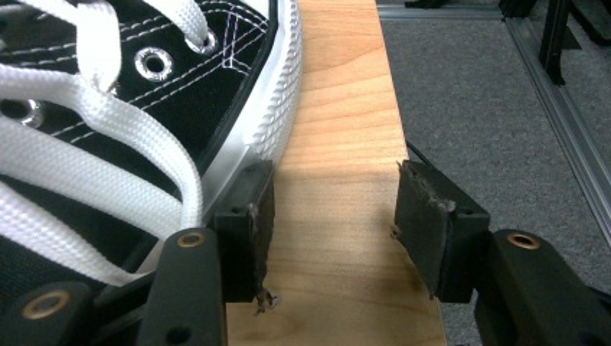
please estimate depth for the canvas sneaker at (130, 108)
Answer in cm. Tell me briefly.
The depth of the canvas sneaker at (130, 108) is 7.6 centimetres.

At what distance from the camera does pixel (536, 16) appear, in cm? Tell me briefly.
The depth of pixel (536, 16) is 120.2 centimetres.

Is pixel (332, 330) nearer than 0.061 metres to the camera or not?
no

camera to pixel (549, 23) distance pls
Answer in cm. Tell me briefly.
From where the picture was taken, pixel (549, 23) is about 101.3 centimetres away.

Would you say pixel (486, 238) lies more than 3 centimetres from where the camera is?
yes

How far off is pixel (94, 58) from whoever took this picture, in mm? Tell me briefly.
Measured from the camera, pixel (94, 58) is 76 millimetres away.

